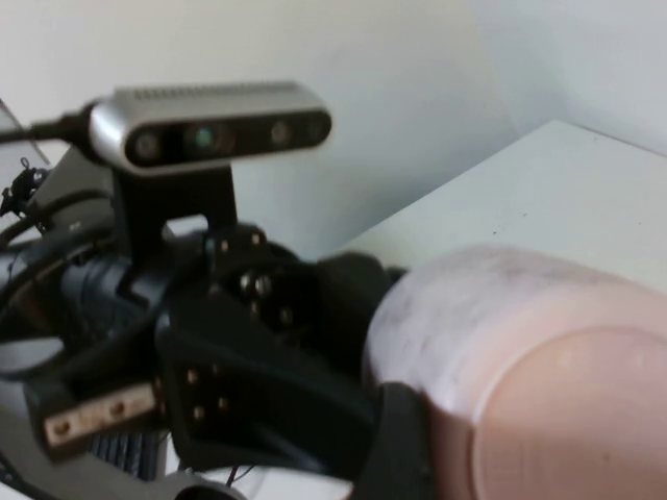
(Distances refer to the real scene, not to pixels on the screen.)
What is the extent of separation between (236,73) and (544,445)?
2.819 ft

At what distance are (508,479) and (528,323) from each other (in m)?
0.027

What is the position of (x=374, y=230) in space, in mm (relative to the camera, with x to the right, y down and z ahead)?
(72, -55, 1057)

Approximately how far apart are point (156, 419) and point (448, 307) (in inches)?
3.99

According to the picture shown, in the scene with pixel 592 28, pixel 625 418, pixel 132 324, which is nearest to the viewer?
pixel 625 418

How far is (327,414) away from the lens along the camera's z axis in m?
0.143

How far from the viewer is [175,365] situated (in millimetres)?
171

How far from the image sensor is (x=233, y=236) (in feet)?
0.705

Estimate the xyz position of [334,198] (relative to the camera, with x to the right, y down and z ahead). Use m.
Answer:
(0.004, -0.108, 1.040)

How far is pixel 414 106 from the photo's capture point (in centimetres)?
99.5

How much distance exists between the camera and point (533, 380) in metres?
0.110

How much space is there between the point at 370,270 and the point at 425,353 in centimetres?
8.7

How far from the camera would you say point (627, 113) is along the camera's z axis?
81.8cm

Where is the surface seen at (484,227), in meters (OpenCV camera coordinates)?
(0.216, -0.051, 0.899)

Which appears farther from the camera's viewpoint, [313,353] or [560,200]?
[560,200]

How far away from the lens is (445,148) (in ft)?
3.431

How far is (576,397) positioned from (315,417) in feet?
0.195

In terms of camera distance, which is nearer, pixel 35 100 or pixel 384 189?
pixel 35 100

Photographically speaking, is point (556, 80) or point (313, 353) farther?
point (556, 80)

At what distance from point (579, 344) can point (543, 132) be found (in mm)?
992

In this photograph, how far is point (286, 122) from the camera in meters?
0.234

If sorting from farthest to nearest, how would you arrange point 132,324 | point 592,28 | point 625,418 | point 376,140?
point 376,140 → point 592,28 → point 132,324 → point 625,418

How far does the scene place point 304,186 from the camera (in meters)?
1.019
